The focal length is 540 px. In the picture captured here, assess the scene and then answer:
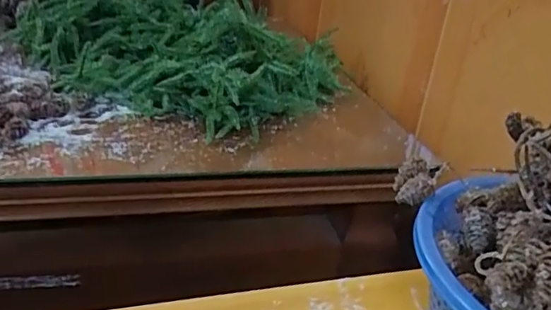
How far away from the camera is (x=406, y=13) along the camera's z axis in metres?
1.069

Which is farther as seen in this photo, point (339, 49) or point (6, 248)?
point (339, 49)

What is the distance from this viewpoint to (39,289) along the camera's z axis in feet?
2.196

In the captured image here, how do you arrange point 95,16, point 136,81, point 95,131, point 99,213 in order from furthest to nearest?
point 95,16 → point 136,81 → point 95,131 → point 99,213

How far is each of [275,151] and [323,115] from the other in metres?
0.153

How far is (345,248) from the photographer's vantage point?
77.4 cm

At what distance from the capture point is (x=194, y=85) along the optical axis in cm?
74.5

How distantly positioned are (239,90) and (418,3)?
0.532 m

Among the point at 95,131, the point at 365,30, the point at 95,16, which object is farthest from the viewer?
the point at 365,30

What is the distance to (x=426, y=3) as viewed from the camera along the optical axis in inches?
42.37

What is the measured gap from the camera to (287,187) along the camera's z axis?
0.672 metres

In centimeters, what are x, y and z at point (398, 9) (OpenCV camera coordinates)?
(24.2, -28.6, 105.8)

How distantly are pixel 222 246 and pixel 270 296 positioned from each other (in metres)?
0.262

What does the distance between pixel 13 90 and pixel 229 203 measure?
34.8 cm

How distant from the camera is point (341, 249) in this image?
2.537 feet

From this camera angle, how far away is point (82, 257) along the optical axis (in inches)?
26.80

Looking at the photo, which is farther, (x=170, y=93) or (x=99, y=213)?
(x=170, y=93)

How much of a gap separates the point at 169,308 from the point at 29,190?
22.5 cm

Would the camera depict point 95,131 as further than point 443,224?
Yes

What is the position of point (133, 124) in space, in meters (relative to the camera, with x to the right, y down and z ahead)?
(-0.189, -0.041, 0.711)

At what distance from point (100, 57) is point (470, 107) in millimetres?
571

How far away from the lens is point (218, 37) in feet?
2.611

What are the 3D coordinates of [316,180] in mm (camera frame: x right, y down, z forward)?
(51, 33, 678)
